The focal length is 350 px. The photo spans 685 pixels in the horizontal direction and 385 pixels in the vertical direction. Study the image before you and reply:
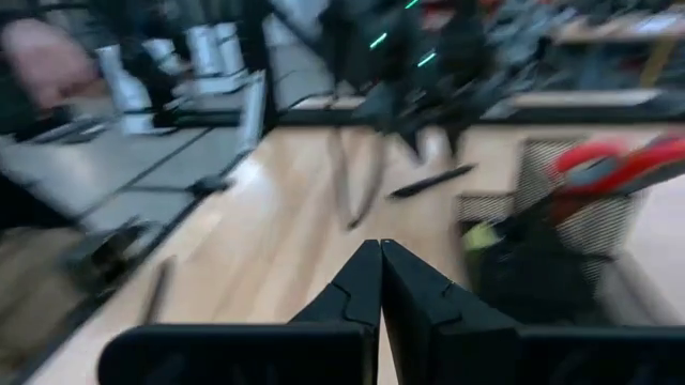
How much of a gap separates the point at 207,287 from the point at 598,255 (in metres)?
0.32

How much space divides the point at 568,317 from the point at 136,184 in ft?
8.27

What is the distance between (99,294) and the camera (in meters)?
0.30

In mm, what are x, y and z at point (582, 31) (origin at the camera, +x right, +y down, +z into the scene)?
(1229, -832, 1762)

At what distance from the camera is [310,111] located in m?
0.68

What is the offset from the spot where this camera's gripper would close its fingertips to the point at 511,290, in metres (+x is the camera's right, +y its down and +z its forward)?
(0.121, 0.059, 0.162)

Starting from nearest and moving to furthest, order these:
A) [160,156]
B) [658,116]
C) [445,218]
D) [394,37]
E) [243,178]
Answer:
[394,37]
[445,218]
[243,178]
[658,116]
[160,156]

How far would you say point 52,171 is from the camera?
2.51 m

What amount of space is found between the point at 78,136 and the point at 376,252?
3852mm

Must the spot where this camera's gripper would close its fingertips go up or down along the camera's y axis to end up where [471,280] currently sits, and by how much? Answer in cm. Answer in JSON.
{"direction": "down", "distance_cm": 5.2}

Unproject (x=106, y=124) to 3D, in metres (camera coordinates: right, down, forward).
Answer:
(-2.205, -0.633, 3.173)

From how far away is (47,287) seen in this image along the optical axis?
13.43 inches

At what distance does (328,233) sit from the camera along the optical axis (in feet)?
1.22

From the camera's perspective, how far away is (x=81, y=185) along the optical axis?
2283 mm

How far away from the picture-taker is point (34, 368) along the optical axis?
0.26 meters

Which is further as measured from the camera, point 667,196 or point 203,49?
point 203,49

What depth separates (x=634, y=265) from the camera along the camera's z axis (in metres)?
0.30

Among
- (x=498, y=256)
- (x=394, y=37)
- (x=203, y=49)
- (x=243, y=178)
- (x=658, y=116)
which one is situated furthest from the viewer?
(x=203, y=49)

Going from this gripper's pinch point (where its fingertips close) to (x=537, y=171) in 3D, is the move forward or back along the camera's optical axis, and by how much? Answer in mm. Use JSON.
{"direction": "forward", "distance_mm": 155}

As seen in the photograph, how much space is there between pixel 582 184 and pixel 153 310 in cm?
34.3

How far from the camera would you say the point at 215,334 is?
0.03m

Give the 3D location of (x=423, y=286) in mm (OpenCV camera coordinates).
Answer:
(16, 19, 72)

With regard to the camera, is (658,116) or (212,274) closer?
(212,274)

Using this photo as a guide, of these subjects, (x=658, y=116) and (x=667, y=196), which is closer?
(x=667, y=196)

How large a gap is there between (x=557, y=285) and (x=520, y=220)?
6.0cm

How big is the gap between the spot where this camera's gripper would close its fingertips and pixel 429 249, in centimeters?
24.3

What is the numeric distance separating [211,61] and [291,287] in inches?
142.14
